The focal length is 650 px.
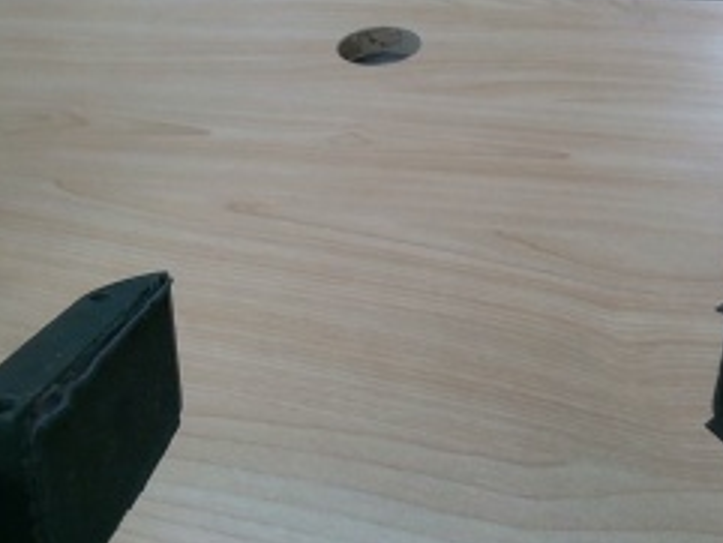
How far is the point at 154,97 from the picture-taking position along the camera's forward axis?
363 mm

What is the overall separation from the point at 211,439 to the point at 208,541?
0.105 ft

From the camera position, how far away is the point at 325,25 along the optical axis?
0.410 meters

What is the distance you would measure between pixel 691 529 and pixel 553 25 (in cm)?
30.3

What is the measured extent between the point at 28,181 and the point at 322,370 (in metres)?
0.191

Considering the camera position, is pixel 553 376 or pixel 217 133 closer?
pixel 553 376

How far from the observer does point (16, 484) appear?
0.199 feet

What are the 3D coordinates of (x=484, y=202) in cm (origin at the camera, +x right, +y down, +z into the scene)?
(5.2, -2.9, 27.1)

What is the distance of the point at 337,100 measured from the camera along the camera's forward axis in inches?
13.48

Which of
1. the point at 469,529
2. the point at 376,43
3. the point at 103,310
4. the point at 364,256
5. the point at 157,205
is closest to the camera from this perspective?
the point at 103,310

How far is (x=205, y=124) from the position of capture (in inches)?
13.27

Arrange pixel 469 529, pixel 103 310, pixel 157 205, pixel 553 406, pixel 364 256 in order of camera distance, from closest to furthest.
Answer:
pixel 103 310 → pixel 469 529 → pixel 553 406 → pixel 364 256 → pixel 157 205

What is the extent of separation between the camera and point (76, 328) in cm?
7.7

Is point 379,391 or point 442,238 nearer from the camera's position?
point 379,391

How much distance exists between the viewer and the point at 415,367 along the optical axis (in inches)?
8.47

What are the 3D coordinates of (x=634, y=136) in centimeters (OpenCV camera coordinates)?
(12.6, -6.2, 29.4)

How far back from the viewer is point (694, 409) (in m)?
0.193

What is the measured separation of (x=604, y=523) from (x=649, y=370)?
55 millimetres

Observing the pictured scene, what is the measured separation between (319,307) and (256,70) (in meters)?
0.193

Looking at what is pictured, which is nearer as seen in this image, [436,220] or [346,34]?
[436,220]

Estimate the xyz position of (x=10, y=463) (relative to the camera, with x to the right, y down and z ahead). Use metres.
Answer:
(-0.032, 0.017, 0.060)

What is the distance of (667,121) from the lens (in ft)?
0.986

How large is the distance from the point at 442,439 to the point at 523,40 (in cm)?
26.3
